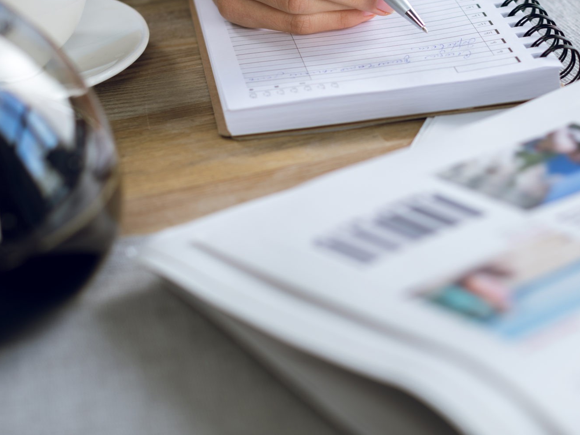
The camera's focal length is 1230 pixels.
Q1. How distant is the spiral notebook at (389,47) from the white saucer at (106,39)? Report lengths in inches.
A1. approx 5.1 in

